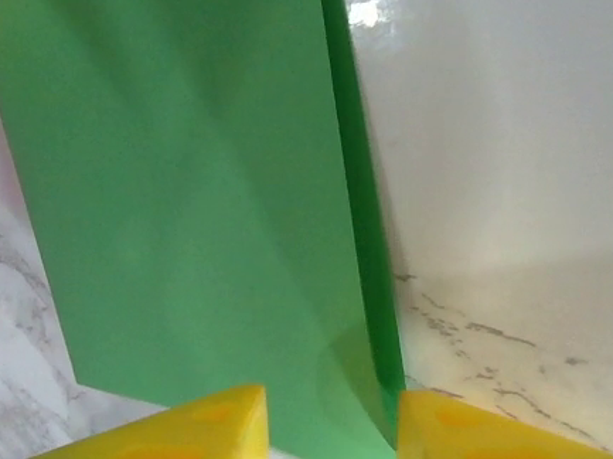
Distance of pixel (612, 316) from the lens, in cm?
It's about 7.0 cm away.
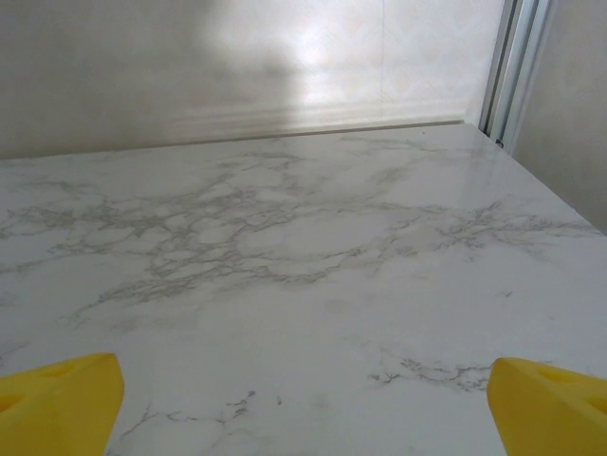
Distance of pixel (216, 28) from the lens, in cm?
It's about 40.7 cm away.
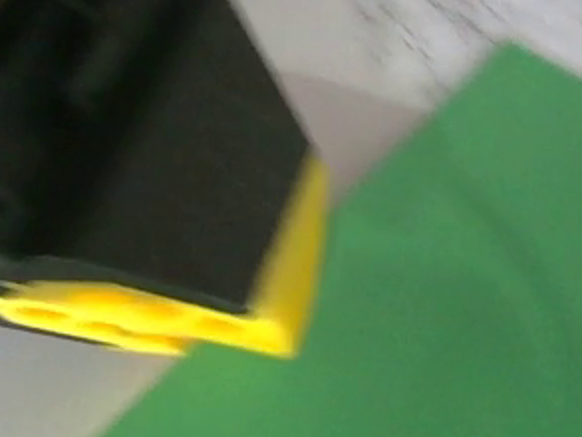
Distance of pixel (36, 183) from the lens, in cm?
It's about 11.3 cm away.
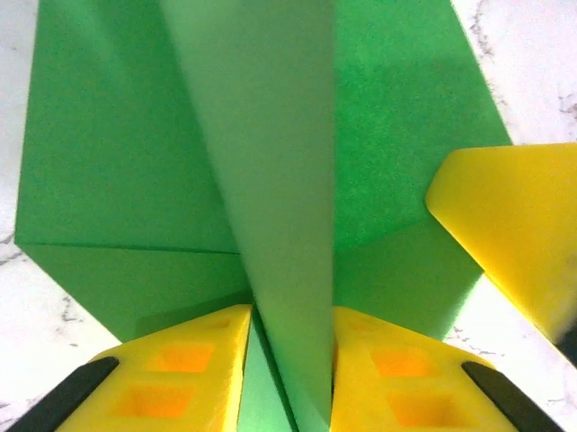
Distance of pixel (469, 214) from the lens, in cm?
It's about 7.6 cm away.
